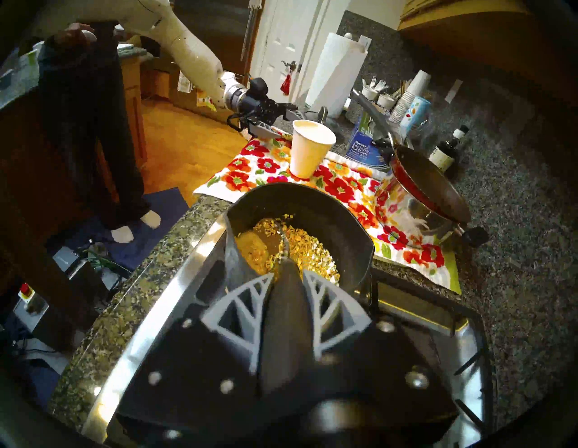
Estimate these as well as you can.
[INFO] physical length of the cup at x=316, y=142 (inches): 4.6
